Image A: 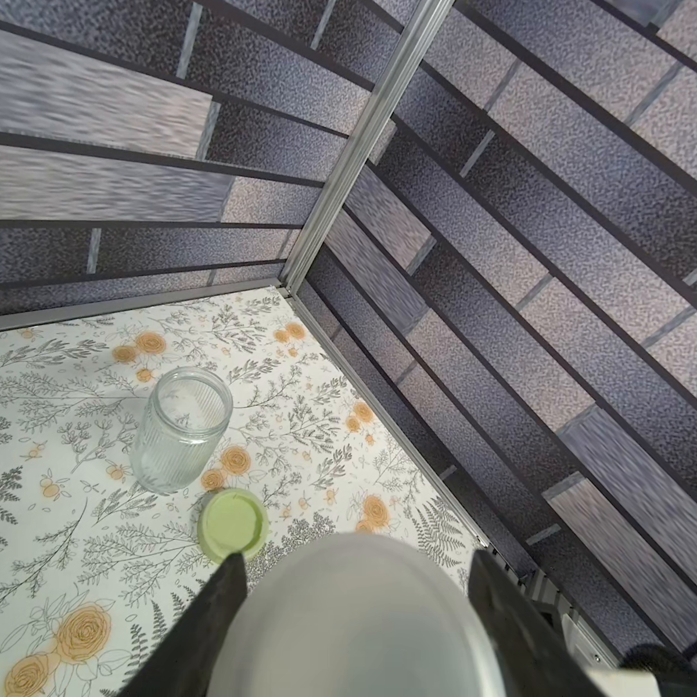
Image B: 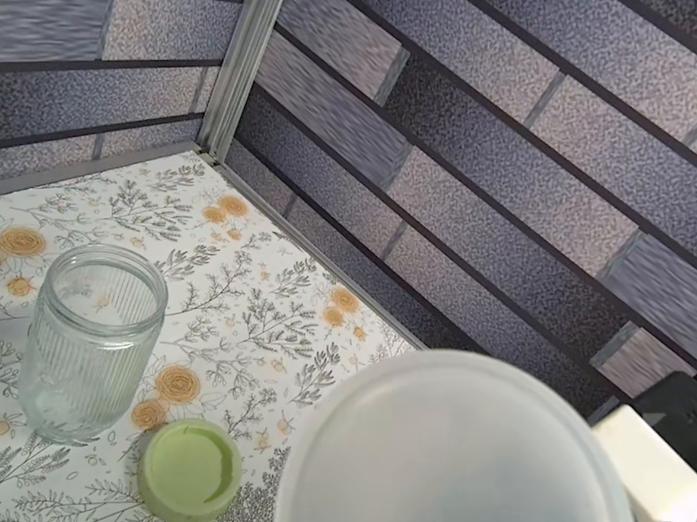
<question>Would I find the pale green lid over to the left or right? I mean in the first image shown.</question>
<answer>Left</answer>
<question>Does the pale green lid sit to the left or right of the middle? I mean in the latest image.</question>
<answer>Left</answer>
